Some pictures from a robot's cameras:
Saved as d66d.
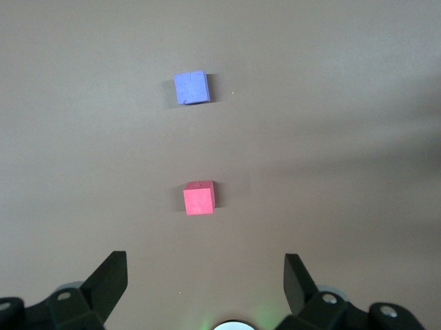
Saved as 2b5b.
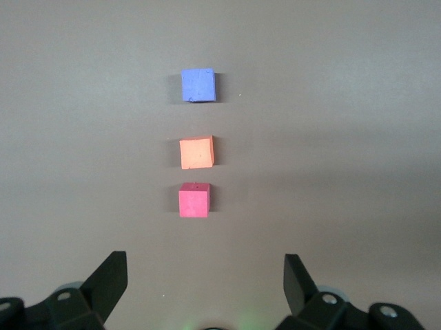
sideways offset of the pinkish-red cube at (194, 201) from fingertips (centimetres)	left by 4.9
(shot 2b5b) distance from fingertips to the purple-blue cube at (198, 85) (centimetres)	41.2
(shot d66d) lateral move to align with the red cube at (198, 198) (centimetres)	left by 4.3
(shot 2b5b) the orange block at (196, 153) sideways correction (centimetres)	left by 4.4
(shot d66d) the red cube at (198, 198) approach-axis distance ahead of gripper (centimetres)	41.9
